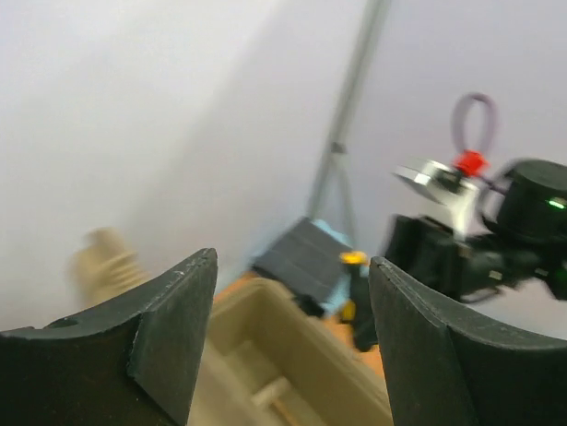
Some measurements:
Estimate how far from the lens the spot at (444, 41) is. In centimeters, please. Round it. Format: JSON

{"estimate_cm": 76}

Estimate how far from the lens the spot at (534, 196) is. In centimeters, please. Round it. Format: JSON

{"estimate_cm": 30}

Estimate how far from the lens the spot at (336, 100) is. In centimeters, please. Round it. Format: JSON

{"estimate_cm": 91}

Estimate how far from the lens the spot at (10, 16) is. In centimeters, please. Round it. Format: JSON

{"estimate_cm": 31}

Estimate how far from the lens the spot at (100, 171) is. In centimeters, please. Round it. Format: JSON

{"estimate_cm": 45}

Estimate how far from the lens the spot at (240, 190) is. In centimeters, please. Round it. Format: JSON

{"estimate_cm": 74}

